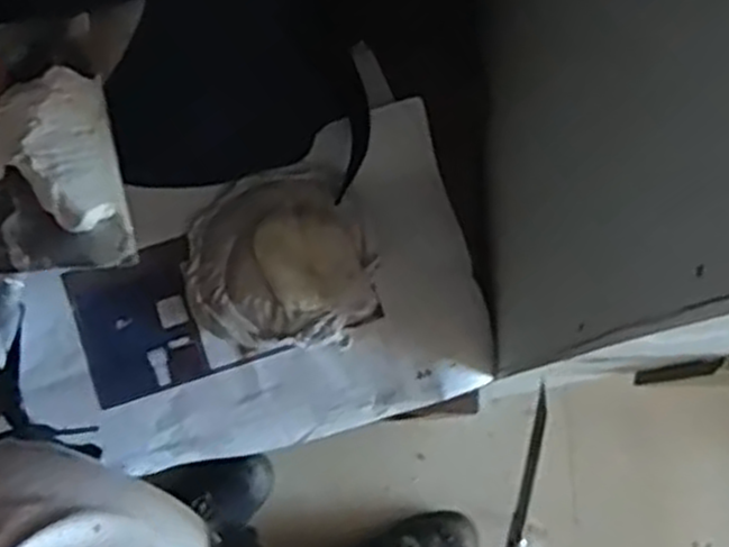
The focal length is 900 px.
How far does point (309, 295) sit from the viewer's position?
0.898m

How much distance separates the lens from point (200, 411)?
2.997 ft

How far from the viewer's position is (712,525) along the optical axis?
142.7 centimetres

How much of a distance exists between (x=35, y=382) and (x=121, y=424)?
0.322 ft

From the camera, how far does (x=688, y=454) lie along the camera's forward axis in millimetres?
1451

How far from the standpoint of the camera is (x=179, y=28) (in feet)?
2.796

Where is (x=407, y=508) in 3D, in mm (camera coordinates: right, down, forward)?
(62, 355, 1373)

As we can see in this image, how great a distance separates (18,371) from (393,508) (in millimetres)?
676

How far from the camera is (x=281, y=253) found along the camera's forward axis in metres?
0.901

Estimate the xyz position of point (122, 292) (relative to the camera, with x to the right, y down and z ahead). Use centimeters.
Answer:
(-25.5, 2.0, 92.7)

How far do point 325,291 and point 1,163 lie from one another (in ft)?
1.511

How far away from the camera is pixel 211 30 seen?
0.875 meters

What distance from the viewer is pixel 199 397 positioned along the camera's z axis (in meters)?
0.912

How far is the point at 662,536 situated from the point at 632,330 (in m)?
0.992

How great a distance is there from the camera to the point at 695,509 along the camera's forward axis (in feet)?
4.706

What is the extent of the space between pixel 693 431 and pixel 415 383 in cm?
71.5

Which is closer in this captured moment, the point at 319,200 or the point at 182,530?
the point at 182,530

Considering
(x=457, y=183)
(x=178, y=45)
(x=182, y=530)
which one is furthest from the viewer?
(x=457, y=183)

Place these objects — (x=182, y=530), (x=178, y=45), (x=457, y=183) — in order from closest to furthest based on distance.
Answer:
(x=182, y=530), (x=178, y=45), (x=457, y=183)

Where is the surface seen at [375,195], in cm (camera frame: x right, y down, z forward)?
(1.0, -8.1, 93.7)

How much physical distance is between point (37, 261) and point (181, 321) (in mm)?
459

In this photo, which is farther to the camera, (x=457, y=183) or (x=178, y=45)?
(x=457, y=183)
